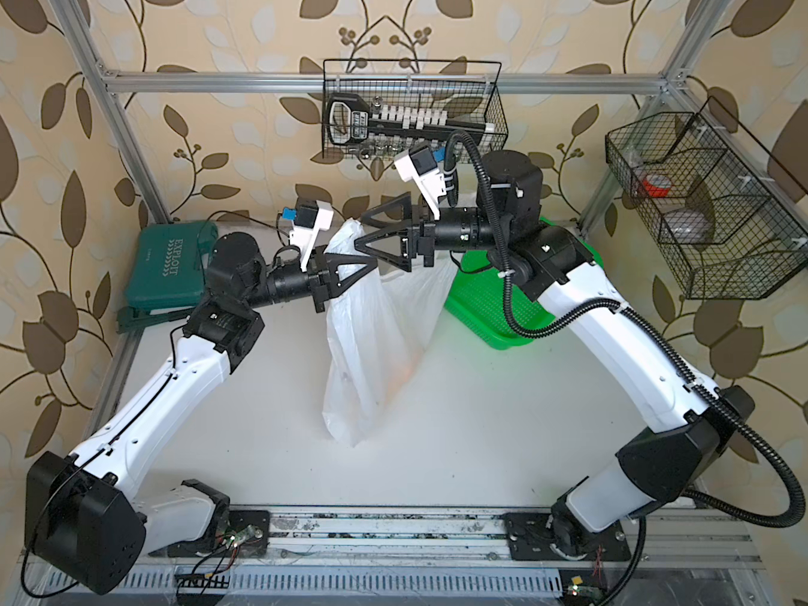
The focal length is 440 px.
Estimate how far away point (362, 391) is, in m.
0.697
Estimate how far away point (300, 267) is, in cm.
58.8
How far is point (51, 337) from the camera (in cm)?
82.6
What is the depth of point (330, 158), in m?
1.134
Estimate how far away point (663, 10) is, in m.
0.841
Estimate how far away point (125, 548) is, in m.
0.430
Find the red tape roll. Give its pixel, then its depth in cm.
(658, 185), 82.8 cm
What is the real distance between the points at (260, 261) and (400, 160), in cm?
21.4
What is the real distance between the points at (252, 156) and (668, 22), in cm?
91.9
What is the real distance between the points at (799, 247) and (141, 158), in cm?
128.3
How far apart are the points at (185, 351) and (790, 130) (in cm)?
96.6
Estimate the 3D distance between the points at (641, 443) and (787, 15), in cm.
74.6
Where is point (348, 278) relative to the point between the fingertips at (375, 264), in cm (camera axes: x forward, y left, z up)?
0.2, 3.9, -2.0
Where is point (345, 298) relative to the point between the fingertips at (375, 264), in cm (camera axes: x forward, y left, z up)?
1.3, 4.3, -5.0
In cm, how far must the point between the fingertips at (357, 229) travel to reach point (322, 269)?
7.8
